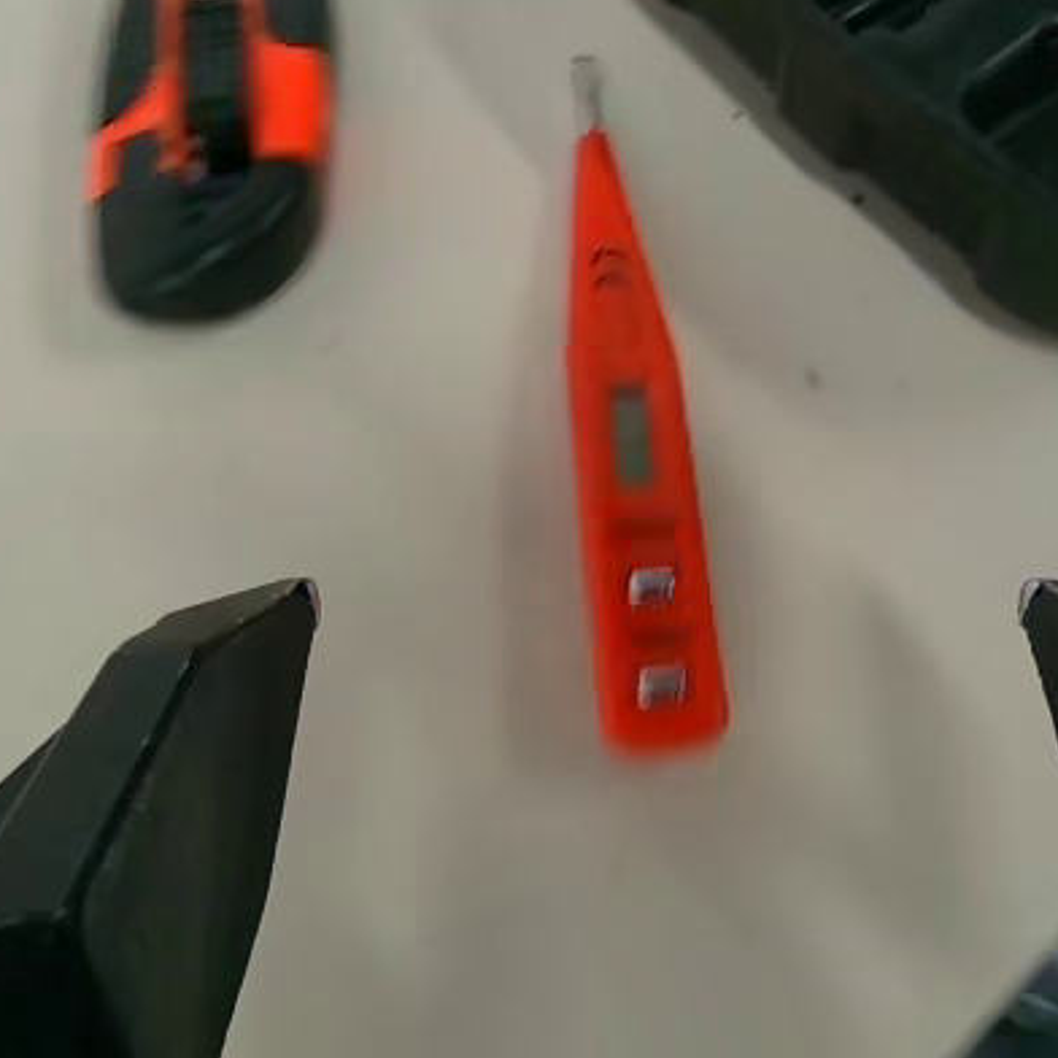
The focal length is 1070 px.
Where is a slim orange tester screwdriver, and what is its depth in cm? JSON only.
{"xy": [638, 514], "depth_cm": 14.8}
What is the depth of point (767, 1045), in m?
0.135
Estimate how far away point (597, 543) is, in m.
0.148
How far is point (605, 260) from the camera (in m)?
0.165
